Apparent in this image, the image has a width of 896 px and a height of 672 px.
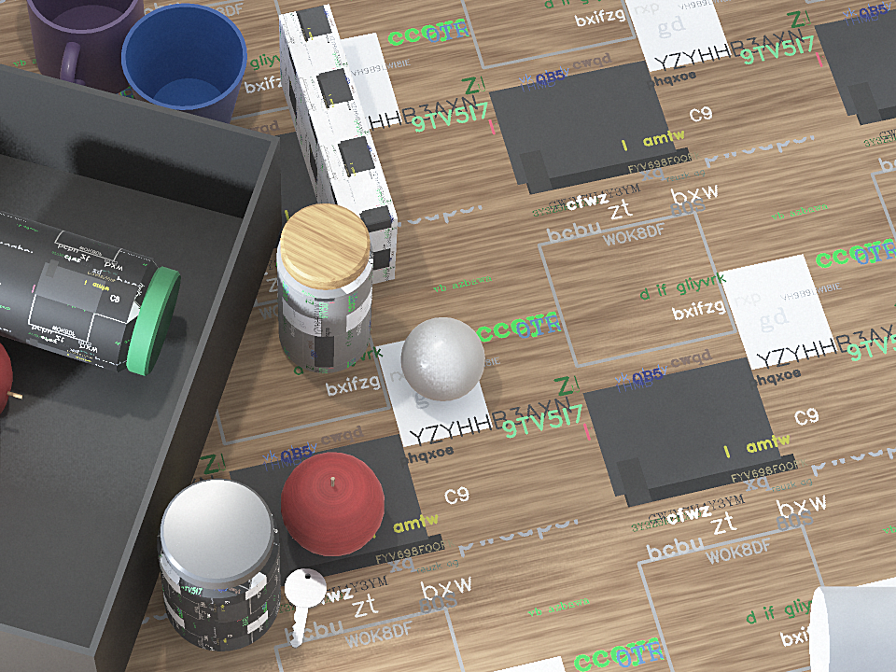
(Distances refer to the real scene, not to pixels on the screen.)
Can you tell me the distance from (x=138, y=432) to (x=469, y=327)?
9.19 inches

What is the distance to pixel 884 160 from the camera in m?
2.044

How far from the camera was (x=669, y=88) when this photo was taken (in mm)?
2063

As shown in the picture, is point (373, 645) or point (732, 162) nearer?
point (373, 645)

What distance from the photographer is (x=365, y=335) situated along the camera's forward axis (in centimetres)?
192.8

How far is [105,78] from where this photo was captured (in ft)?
6.624

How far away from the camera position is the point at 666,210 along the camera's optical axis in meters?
2.018

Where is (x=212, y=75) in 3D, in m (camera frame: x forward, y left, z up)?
(2.036, 0.168, 0.186)

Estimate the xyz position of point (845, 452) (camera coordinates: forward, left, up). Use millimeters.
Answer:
(1939, -269, -79)

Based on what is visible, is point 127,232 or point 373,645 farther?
point 127,232

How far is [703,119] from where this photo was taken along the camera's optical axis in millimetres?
2053

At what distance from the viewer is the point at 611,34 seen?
6.832 ft

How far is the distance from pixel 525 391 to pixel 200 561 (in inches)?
11.79

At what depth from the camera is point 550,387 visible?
195.1cm

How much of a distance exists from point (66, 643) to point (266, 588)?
0.136 metres

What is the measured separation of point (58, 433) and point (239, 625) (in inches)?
7.99
